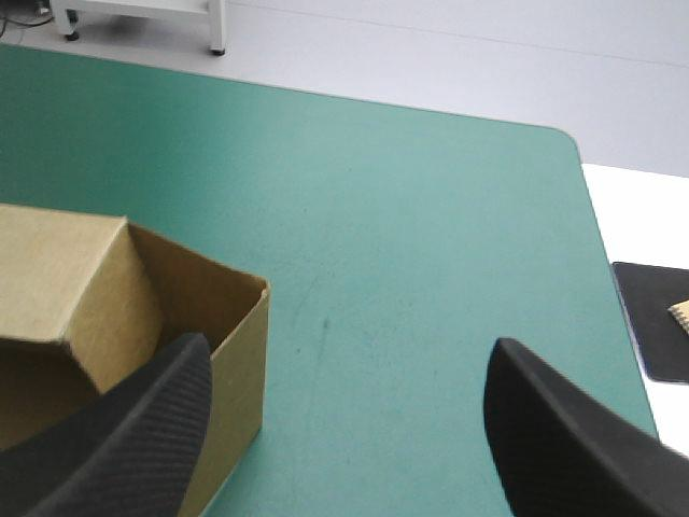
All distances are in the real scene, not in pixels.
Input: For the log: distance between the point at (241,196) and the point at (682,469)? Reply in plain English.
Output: Measured point to point, the point at (241,196) and the point at (682,469) are 556 mm apart.
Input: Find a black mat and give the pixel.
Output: (652,323)
